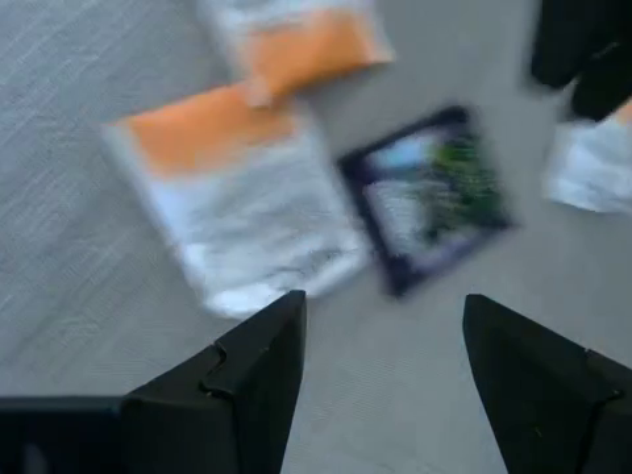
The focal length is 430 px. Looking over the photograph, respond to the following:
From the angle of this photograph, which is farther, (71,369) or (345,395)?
(345,395)

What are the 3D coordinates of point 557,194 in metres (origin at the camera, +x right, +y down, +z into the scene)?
(0.134, -0.024, 0.225)

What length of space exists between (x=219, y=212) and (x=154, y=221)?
0.022m

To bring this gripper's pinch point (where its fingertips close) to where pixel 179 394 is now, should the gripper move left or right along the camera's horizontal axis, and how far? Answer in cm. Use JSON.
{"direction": "left", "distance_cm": 3.9}

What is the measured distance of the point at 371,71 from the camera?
180mm

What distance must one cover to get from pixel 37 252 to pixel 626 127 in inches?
12.09

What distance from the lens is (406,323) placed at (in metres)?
0.189

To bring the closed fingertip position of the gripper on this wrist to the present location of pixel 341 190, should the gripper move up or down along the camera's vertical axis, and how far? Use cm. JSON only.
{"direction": "up", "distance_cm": 3.9}

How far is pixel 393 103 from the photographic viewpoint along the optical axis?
18.5cm

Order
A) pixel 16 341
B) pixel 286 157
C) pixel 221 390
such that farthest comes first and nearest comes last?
pixel 286 157 → pixel 16 341 → pixel 221 390

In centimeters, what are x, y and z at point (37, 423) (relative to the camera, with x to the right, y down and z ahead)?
(-2.2, 1.5, 3.5)

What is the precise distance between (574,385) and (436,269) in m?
0.136

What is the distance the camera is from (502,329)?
0.081m

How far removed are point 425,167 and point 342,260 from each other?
5.8 cm

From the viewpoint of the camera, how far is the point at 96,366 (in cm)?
14.5

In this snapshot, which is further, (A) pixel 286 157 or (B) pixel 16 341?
(A) pixel 286 157

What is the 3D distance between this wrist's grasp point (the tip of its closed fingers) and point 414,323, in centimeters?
8.9

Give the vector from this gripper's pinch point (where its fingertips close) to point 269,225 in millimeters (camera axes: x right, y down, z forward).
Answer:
(-38, -24, 57)

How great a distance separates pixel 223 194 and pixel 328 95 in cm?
5.9

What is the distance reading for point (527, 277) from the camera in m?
0.217

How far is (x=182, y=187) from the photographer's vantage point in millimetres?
153

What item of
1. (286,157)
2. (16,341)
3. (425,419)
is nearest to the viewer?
(16,341)

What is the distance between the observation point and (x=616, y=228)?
0.246 m

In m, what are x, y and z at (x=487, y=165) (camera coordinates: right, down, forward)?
(0.086, -0.036, 0.205)

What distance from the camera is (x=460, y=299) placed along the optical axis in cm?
20.1

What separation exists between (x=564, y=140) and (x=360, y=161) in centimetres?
13.1

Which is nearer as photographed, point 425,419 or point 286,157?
point 286,157
